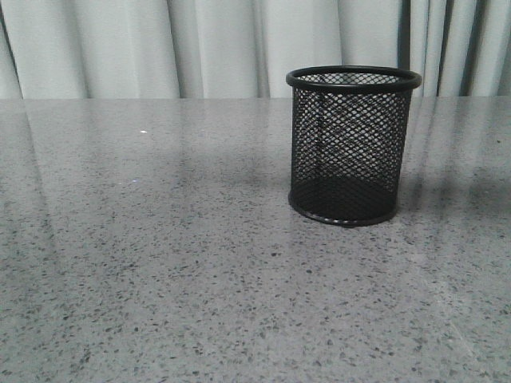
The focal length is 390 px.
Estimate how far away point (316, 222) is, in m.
0.275
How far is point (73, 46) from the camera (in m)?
0.650
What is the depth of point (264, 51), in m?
0.689
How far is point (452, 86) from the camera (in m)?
0.689
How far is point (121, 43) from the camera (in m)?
0.684
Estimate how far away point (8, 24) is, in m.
0.629
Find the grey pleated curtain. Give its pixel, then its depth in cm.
(50, 49), 63.7 cm
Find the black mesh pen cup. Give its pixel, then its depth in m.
(350, 122), 0.243 m
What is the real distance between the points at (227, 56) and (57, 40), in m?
0.273
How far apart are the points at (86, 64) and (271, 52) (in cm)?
32.7
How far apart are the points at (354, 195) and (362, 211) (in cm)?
1.4
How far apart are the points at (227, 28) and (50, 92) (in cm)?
31.8
